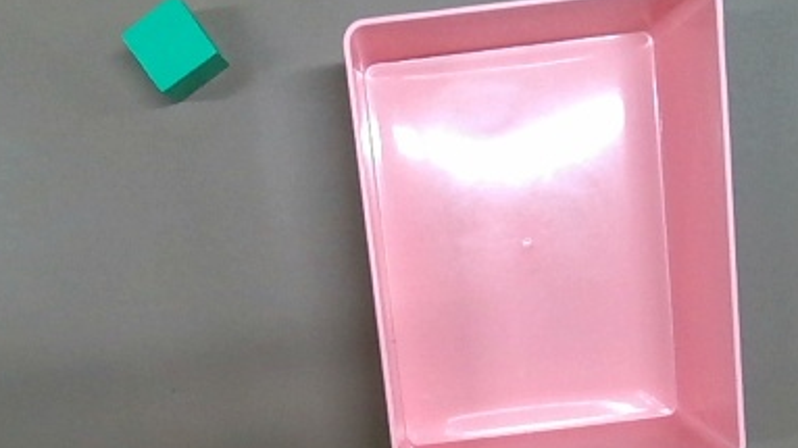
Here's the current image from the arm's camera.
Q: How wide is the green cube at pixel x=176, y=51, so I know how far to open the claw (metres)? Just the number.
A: 0.048
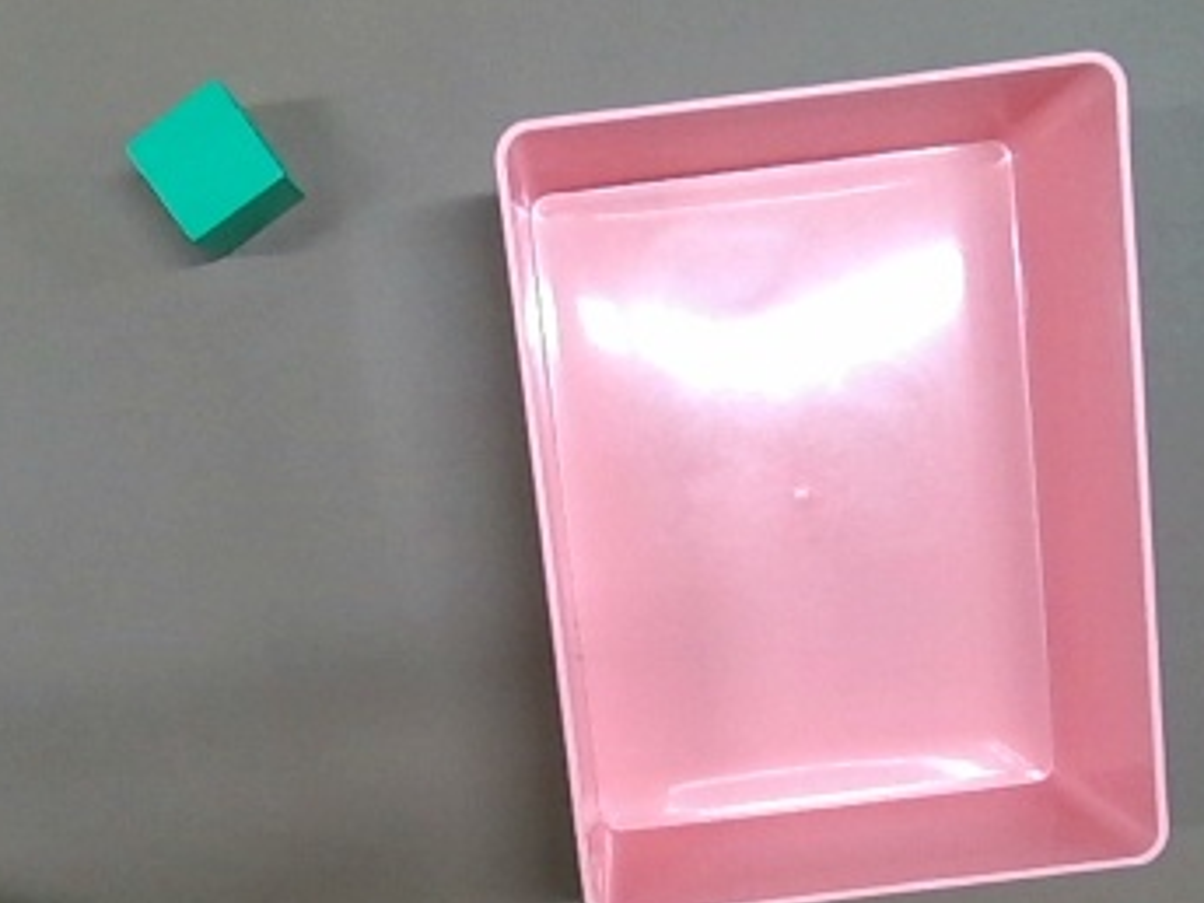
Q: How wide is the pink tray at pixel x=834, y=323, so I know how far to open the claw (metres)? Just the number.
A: 0.256
